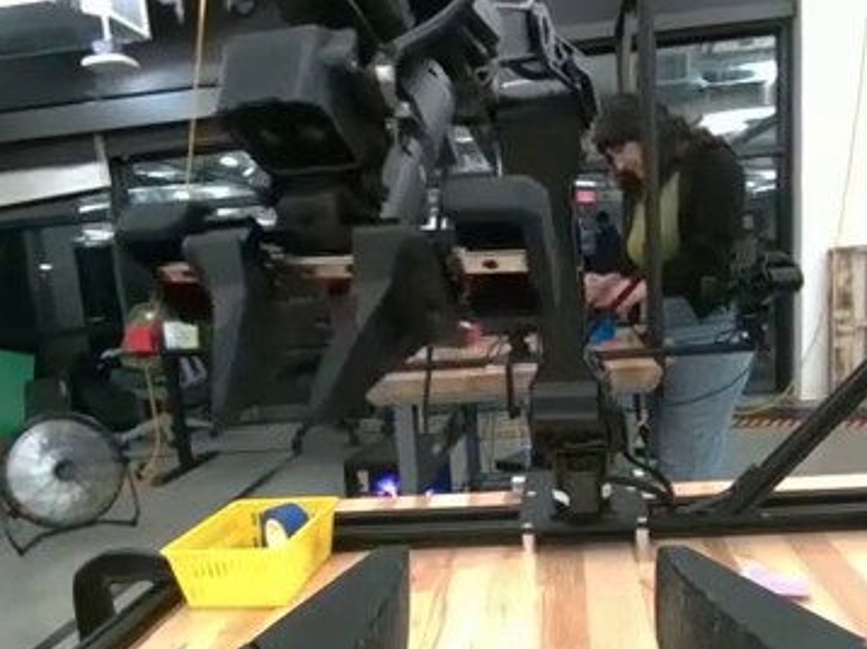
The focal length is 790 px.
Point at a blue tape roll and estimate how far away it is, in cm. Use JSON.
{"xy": [284, 519], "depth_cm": 74.8}
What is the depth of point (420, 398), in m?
2.10
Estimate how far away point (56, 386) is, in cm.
500.6
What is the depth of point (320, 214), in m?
0.32
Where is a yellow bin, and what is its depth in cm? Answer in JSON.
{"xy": [236, 575], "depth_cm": 66.3}
